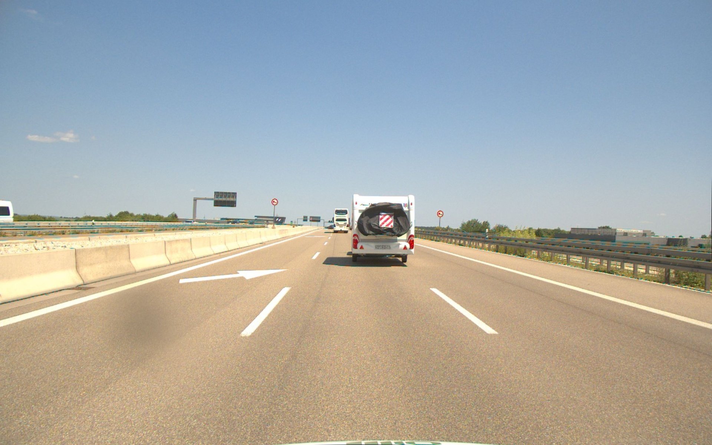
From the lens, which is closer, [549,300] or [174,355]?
[174,355]

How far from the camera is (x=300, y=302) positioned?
11528mm

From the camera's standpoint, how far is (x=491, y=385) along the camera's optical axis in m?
5.85

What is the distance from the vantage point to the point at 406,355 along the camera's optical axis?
7.00 metres

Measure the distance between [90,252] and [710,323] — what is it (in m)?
13.4

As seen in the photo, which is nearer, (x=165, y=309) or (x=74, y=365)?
(x=74, y=365)

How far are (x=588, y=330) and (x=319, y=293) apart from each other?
20.1 ft

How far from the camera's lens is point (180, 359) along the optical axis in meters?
6.67

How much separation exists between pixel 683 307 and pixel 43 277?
13.0 meters

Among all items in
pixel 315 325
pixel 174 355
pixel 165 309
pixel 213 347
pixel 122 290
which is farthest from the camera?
pixel 122 290

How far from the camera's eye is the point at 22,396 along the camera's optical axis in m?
5.17

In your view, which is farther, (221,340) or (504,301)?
(504,301)

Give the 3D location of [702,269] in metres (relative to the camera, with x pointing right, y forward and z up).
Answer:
(9.01, 15.82, -1.28)

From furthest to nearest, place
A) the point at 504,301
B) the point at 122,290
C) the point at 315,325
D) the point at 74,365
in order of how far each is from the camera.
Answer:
1. the point at 122,290
2. the point at 504,301
3. the point at 315,325
4. the point at 74,365

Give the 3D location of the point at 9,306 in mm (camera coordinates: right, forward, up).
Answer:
(-6166, 10472, -1457)

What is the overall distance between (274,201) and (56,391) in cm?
6200

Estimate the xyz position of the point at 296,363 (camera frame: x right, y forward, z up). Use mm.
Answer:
(-725, 6630, -1525)

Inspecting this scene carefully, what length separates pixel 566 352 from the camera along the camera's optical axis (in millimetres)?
7325

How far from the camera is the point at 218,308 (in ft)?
34.9

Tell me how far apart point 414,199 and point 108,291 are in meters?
11.0

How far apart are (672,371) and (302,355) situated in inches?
160

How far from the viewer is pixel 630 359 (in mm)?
7013

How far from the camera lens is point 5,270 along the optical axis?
1105 centimetres
